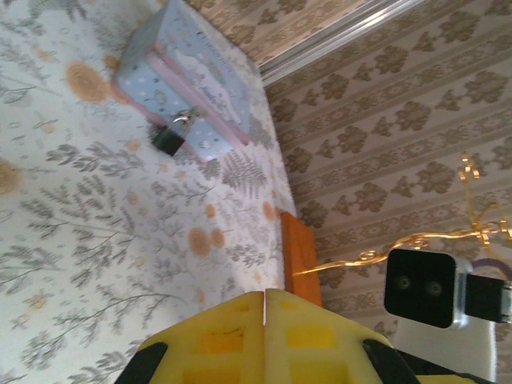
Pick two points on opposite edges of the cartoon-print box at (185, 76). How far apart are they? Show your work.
Actual span ≈ 18.7 cm
Edge pixels: (134, 34), (248, 129)
Apparent span = √((248 - 134)² + (129 - 34)²) = 148 px
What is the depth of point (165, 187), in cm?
37.7
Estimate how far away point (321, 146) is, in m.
0.76
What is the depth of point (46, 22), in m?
0.31
